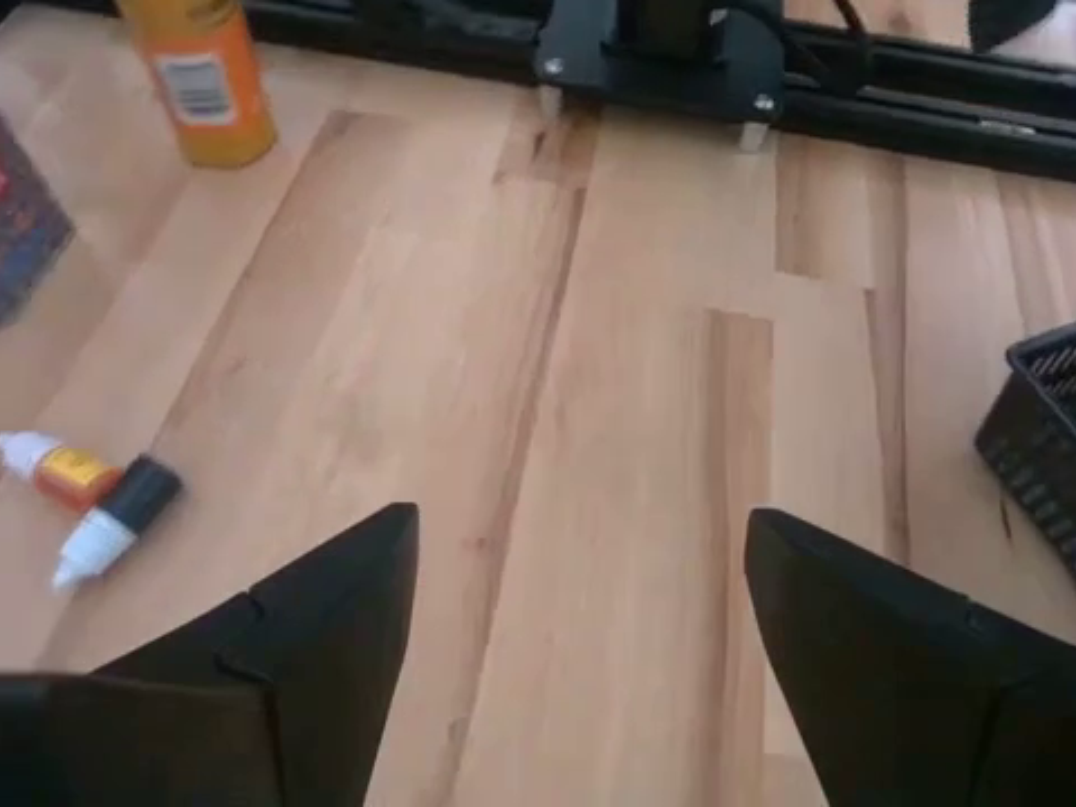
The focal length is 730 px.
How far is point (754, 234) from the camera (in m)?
0.344
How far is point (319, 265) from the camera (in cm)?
31.9
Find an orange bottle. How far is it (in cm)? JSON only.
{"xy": [223, 79], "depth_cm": 31.2}
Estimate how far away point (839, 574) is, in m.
0.080
